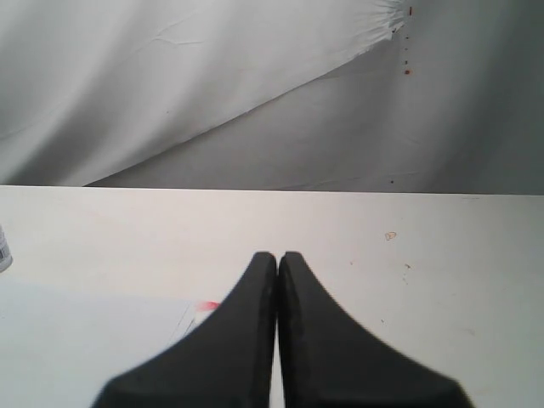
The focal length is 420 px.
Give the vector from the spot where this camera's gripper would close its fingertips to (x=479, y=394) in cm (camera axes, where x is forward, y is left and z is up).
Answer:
(20.9, -16.1, -12.8)

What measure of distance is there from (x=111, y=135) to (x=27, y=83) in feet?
0.717

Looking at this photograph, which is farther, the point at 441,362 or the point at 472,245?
the point at 472,245

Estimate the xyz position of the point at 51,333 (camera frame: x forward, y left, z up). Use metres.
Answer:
(0.420, 0.218, -0.145)

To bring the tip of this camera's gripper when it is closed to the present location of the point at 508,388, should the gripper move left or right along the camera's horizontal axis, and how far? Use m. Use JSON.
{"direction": "right", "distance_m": 0.186}

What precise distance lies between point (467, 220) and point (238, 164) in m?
0.558

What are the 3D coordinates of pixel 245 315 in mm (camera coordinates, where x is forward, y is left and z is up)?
(81, 5, -25)

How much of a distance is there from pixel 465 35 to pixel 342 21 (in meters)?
0.228

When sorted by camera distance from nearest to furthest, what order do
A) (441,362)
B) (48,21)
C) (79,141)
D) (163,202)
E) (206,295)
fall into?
(441,362)
(206,295)
(163,202)
(48,21)
(79,141)

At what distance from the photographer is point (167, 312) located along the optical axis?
1.439ft

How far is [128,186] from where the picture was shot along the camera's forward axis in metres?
1.085

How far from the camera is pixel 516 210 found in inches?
22.84

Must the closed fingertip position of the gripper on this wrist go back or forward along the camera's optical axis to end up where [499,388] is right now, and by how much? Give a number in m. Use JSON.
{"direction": "forward", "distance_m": 0.213}

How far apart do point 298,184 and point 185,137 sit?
0.940 ft

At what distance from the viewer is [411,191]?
3.095ft

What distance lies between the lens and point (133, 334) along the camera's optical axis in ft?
1.353

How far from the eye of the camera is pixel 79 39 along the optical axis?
3.009ft

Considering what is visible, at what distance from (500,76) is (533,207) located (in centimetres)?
33.3

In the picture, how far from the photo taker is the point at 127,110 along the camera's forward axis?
0.975 meters

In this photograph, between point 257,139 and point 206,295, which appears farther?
point 257,139

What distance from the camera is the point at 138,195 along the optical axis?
28.75 inches

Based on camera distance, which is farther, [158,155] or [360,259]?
[158,155]

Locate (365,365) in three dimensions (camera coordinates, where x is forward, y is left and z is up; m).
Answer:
(0.062, -0.014, -0.026)

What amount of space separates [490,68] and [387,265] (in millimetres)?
525

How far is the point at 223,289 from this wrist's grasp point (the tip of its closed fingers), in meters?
0.365

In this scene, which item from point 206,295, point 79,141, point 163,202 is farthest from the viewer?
point 79,141

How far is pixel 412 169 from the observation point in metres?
0.919
